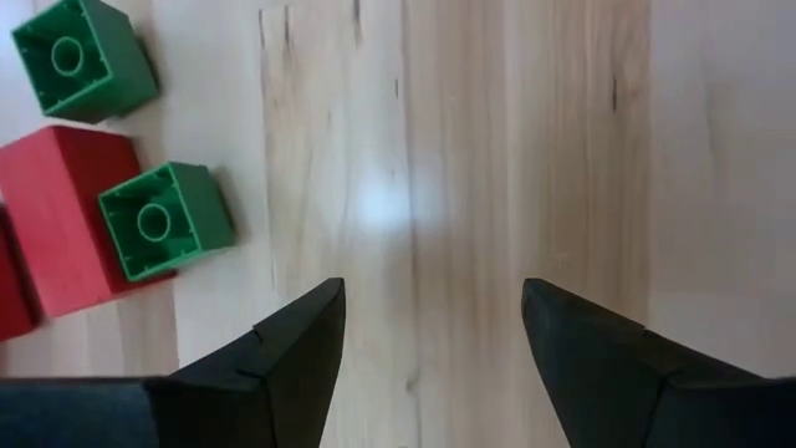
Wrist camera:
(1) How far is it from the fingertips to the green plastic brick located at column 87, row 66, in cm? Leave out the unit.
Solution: 14.4
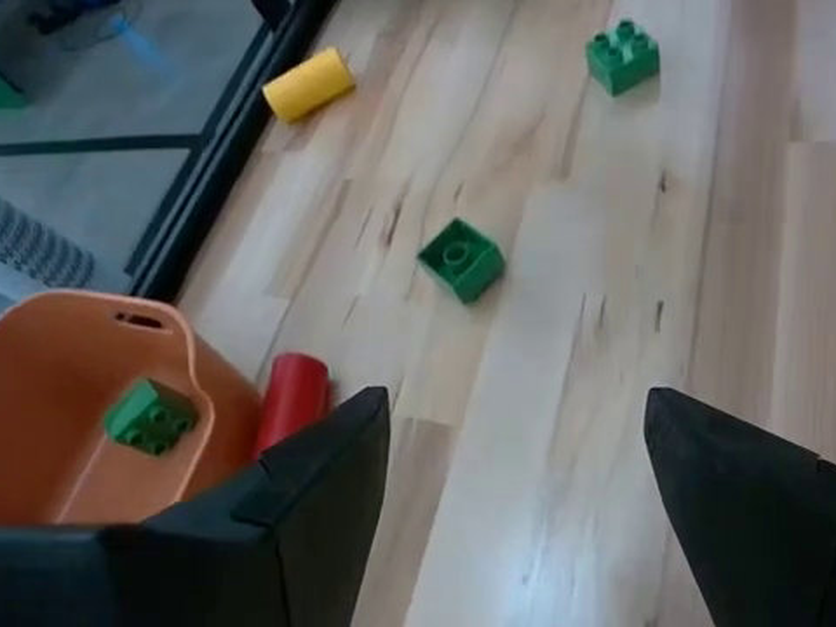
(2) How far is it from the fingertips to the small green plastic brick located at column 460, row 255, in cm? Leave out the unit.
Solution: 20.0
